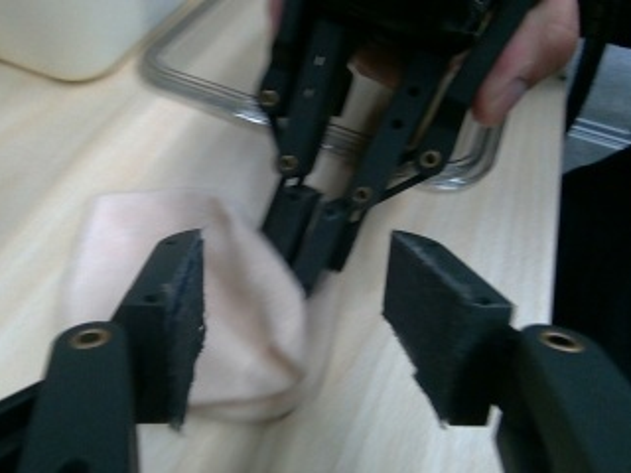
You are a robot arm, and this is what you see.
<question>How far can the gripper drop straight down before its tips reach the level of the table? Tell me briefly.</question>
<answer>The drop is 5.5 cm.</answer>
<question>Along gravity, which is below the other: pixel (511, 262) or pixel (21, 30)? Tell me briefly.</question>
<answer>Pixel (511, 262) is lower.</answer>
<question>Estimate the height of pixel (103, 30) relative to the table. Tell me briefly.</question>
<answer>It's 2.6 cm up.</answer>
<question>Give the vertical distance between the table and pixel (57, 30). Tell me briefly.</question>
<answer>It's 3.2 cm up.</answer>
